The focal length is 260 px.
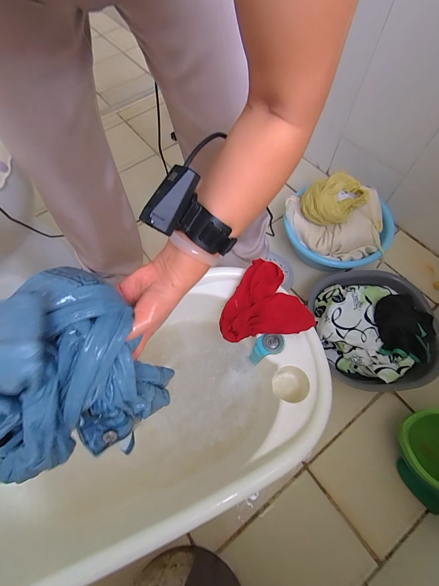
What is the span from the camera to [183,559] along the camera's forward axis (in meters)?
0.51

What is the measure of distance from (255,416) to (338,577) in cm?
32.6

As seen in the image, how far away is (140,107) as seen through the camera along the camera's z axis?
121.3 cm

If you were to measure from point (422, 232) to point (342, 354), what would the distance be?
525mm

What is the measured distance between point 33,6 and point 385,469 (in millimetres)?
1085

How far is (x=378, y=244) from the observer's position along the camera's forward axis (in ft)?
2.38

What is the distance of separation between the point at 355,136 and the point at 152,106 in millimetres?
884

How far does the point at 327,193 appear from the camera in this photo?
2.265 feet

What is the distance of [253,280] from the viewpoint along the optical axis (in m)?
0.56

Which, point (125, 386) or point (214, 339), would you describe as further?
point (214, 339)

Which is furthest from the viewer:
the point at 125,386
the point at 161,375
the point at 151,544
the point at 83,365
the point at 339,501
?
the point at 339,501

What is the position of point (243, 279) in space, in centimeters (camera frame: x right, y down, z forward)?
(5.3, -3.0, 57.3)

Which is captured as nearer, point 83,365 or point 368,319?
point 83,365

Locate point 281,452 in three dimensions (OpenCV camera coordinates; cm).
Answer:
(11.3, 29.0, 47.3)

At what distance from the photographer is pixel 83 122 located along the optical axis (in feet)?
1.60

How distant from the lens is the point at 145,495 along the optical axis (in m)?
0.56

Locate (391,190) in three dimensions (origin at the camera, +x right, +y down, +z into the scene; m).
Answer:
(0.551, -0.327, 0.833)

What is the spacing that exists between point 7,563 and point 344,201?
104.1 cm

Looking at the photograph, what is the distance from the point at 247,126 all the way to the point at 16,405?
0.36m

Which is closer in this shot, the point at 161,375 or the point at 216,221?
the point at 216,221

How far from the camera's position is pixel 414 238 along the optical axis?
857 millimetres

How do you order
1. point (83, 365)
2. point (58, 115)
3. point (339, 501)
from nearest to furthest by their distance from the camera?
1. point (83, 365)
2. point (58, 115)
3. point (339, 501)

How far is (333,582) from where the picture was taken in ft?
1.67
